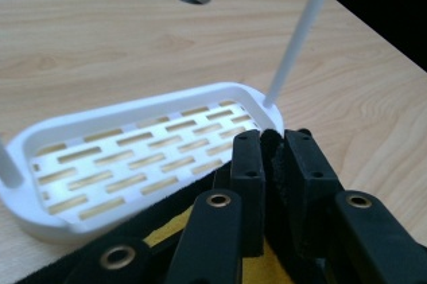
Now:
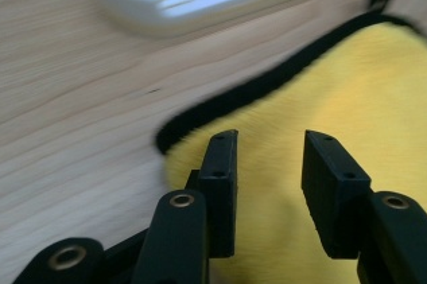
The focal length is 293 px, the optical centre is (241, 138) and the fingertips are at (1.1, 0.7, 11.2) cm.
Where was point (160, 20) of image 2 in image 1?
[72, 236]
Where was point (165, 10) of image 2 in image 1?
[79, 226]
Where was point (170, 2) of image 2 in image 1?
[91, 204]
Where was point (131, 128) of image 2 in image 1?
out of view
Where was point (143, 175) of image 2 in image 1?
out of view
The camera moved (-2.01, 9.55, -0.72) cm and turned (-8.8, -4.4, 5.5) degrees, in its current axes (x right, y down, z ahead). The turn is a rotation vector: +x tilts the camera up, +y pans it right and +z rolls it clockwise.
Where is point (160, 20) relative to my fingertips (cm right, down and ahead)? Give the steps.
In image 1: (72, 236)
Lens distortion: small
Without the rotation = (72, 236) rotated by (8.8, 4.4, -5.5) degrees = (114, 199)
Shift in y = 199 − 20 = 179 px
Pixels from centre = 199 − 138 = 61 px
Depth = (focal length × move down − pixels from centre × move ahead) / shift = (293 × 9.55 − 61 × (-0.72)) / 179 = (2798.15 − (-43.92)) / 179 = 2842.07 / 179 = 15.9 cm
Right of the camera = (x − centre x) × depth / focal length = (160 − 241) × 15.9 / 293 = -4.4 cm
Down from the camera = (y − centre y) × depth / focal length = (20 − 138) × 15.9 / 293 = -6.4 cm
From the fingertips = (right, down, depth) − fingertips = (-4.4, -6.4, 15.9) − (1.1, 0.7, 11.2) = (-5.5, -7.1, 4.7) cm
If I closed now, would that point be between the fingertips? no
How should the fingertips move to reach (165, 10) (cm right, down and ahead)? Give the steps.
In image 1: (79, 226)
Lens distortion: small
Without the rotation = (79, 226) rotated by (8.8, 4.4, -5.5) degrees = (119, 189)
Shift in y = 189 − 10 = 179 px
Pixels from centre = 189 − 138 = 51 px
Depth = (focal length × move down − pixels from centre × move ahead) / shift = (293 × 9.55 − 51 × (-0.72)) / 179 = (2798.15 − (-36.72)) / 179 = 2834.87 / 179 = 15.8 cm
Right of the camera = (x − centre x) × depth / focal length = (165 − 241) × 15.8 / 293 = -4.1 cm
Down from the camera = (y − centre y) × depth / focal length = (10 − 138) × 15.8 / 293 = -6.9 cm
From the fingertips = (right, down, depth) − fingertips = (-4.1, -6.9, 15.8) − (1.1, 0.7, 11.2) = (-5.2, -7.6, 4.6) cm
If I closed now, would that point be between the fingertips? no
